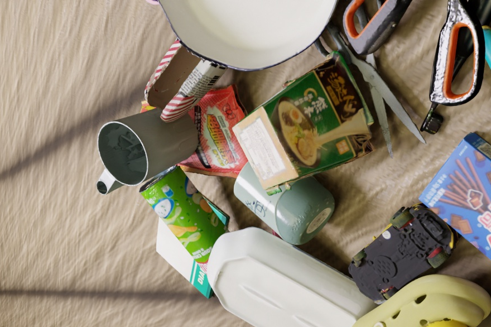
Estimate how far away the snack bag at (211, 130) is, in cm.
72.5
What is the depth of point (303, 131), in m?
0.50
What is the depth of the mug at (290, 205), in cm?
64.7
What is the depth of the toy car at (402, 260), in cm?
58.0
